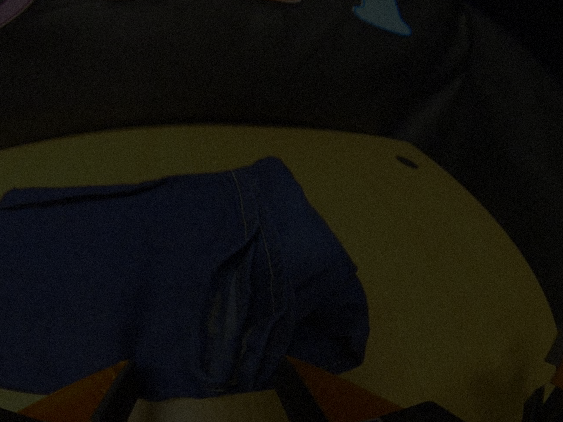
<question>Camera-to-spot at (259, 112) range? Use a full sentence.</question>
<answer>The z-distance from the camera to the spot at (259, 112) is 47.4 cm.</answer>
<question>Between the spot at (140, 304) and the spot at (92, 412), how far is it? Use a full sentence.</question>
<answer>A string stretched from the spot at (92, 412) to the spot at (140, 304) would measure 10.9 cm.</answer>
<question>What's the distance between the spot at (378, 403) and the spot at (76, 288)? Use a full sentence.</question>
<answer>The straight-line distance between the spot at (378, 403) and the spot at (76, 288) is 20.5 cm.</answer>
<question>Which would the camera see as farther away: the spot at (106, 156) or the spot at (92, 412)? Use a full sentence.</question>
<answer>In terms of distance to the camera, between the spot at (106, 156) and the spot at (92, 412) the larger belongs to the spot at (106, 156).</answer>
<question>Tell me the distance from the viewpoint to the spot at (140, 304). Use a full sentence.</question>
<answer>In this image, the depth of the spot at (140, 304) is roughly 15.5 cm.</answer>
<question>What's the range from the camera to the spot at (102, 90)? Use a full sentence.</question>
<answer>The depth of the spot at (102, 90) is 35.1 cm.</answer>
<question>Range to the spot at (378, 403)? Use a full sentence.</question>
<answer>From where the picture was taken, the spot at (378, 403) is about 7.6 cm away.</answer>
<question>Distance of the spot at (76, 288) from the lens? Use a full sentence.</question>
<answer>In this image, the depth of the spot at (76, 288) is roughly 15.1 cm.</answer>
